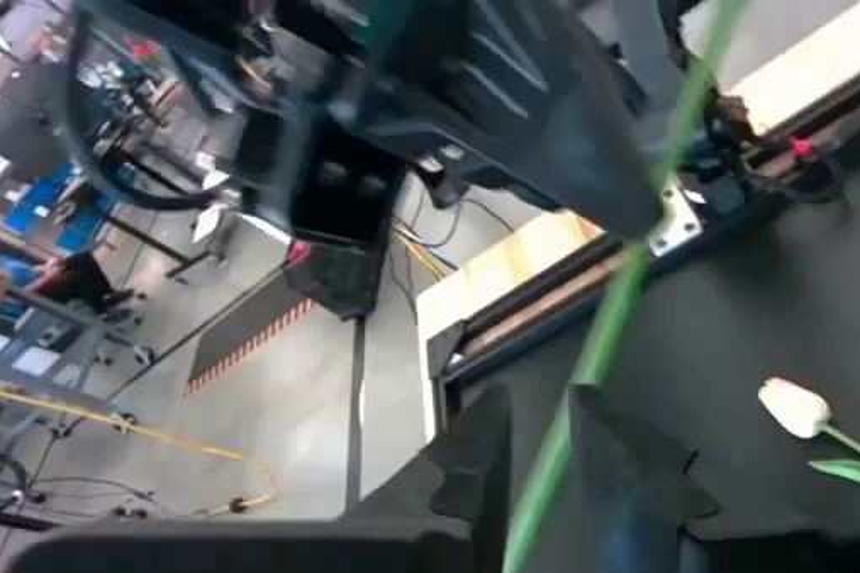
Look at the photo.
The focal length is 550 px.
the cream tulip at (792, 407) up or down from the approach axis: down
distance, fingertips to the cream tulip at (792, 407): 36.6 cm
